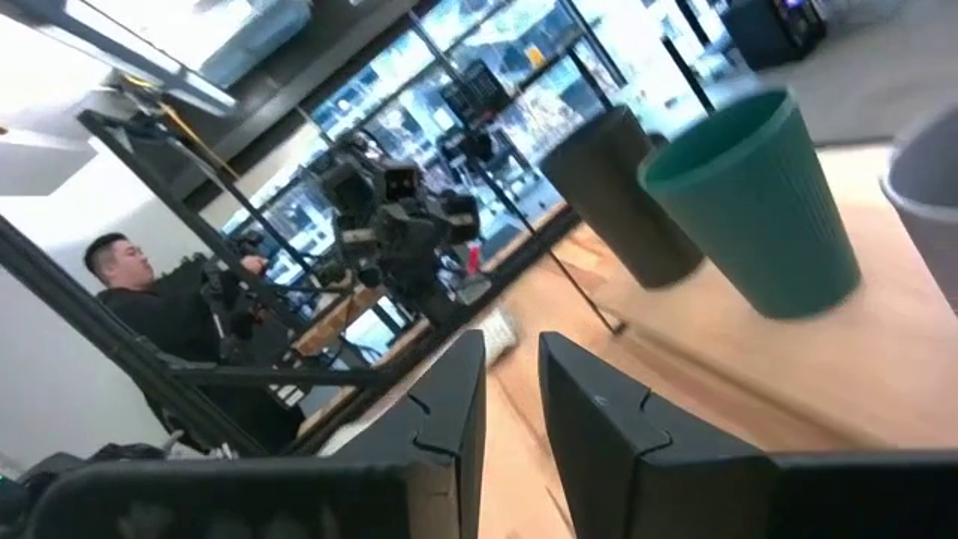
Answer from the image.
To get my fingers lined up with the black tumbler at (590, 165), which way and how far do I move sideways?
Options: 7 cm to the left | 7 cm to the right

7 cm to the right

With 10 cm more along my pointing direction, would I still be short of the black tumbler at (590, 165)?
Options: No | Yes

Yes

